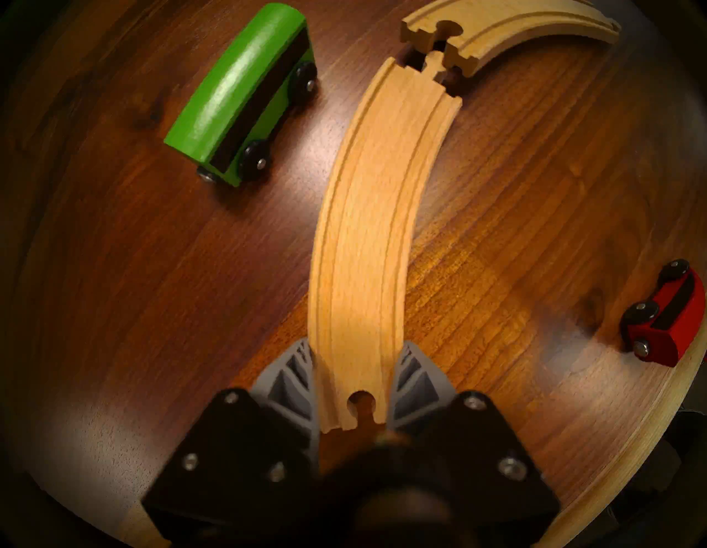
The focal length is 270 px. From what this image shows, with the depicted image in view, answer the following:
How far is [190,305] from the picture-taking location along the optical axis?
0.407 ft

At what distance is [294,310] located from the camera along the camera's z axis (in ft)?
0.404

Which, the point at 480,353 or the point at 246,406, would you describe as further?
the point at 480,353

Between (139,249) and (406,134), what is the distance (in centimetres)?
14.0

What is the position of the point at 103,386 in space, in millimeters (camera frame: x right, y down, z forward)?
(-143, 64, 126)

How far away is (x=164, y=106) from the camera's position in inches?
4.85

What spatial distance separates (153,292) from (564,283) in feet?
0.671

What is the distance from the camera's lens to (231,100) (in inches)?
3.43

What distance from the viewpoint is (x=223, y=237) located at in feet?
0.405

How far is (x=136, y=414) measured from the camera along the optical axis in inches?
4.94

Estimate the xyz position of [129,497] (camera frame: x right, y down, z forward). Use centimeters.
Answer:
(-14.7, 14.6, 12.7)

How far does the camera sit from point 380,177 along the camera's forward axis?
0.350ft

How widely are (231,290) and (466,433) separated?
4.32 inches

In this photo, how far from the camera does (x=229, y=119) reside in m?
0.088

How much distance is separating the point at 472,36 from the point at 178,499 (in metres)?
0.177

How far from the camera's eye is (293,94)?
110 mm

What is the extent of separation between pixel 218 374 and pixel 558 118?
0.712ft

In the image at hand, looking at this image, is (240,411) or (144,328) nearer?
(240,411)

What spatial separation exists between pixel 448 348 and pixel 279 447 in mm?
87

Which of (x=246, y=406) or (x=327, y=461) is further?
(x=327, y=461)

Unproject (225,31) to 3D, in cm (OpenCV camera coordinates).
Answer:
(-7.1, -13.7, 12.2)
